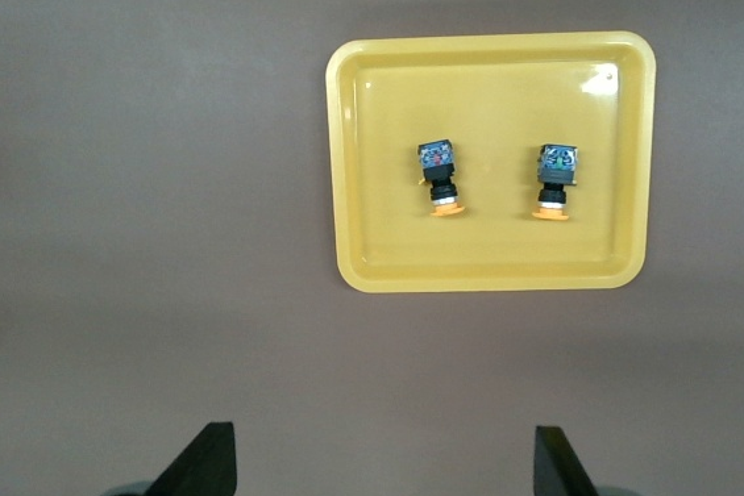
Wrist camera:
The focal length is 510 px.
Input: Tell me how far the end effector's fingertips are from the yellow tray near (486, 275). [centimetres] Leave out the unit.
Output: 41.0
